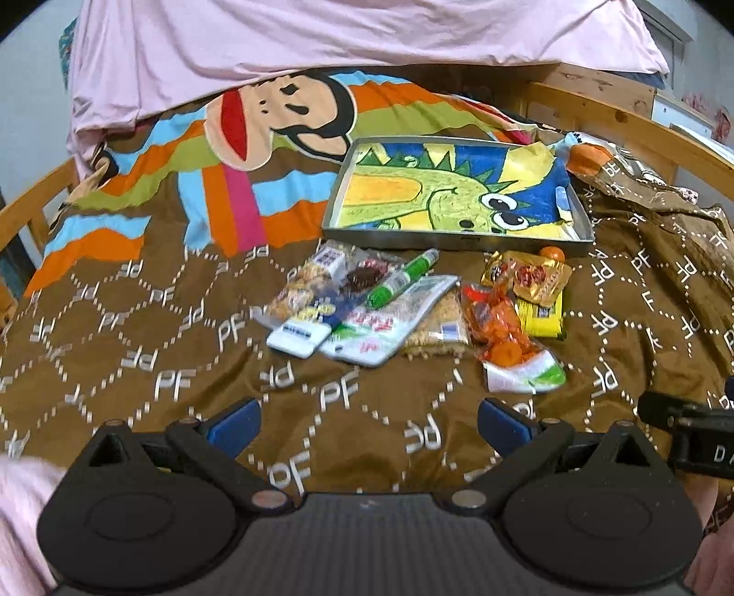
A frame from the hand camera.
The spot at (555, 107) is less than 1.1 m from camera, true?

yes

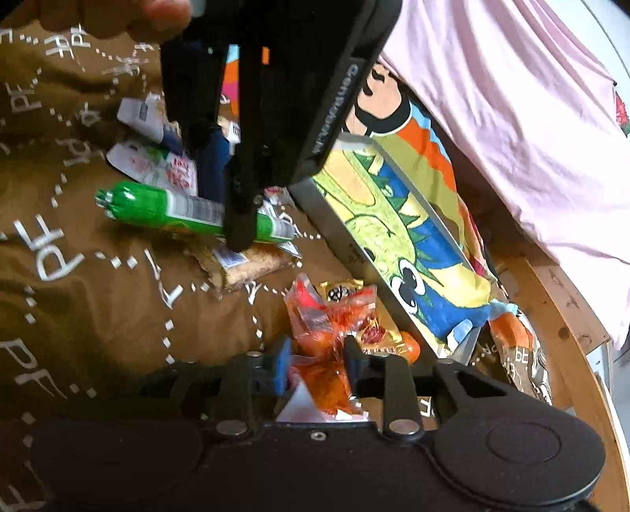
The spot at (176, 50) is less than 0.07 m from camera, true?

no

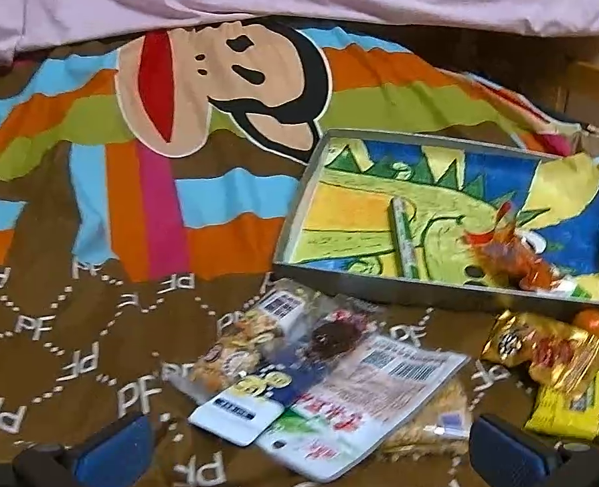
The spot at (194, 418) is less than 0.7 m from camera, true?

yes

